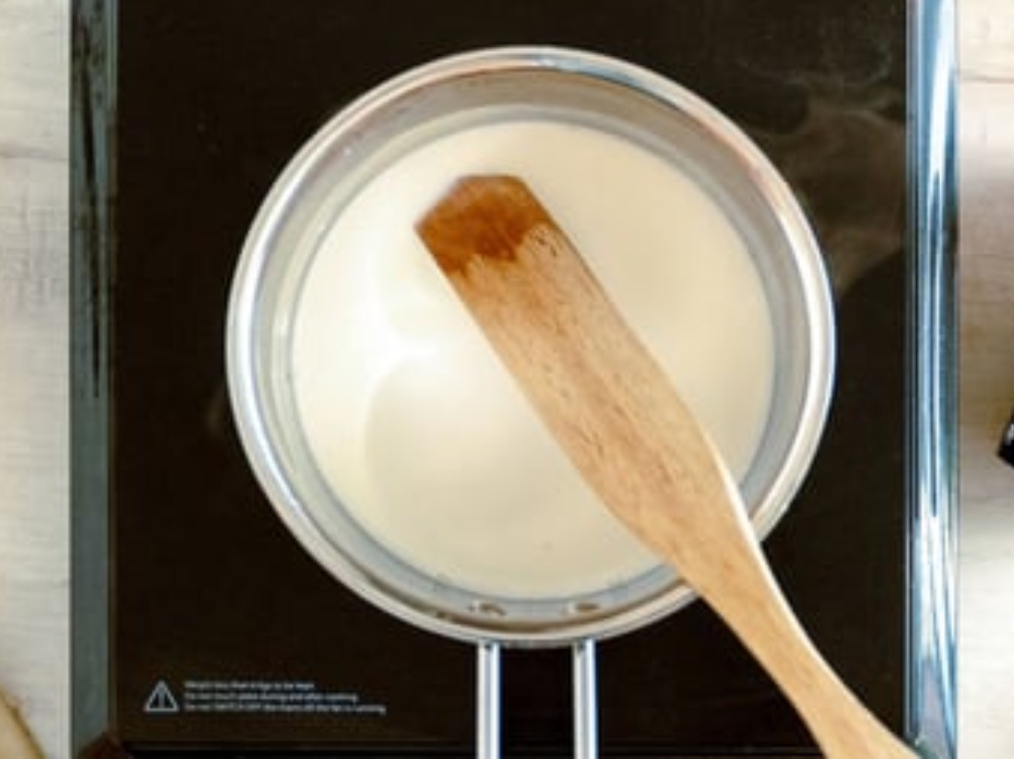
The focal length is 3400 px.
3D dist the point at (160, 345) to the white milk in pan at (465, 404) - 0.097m
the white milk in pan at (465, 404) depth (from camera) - 1.013m
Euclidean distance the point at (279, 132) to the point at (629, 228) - 0.112m
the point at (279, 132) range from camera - 1.032m
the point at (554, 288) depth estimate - 0.976m
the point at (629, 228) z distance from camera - 1.006m
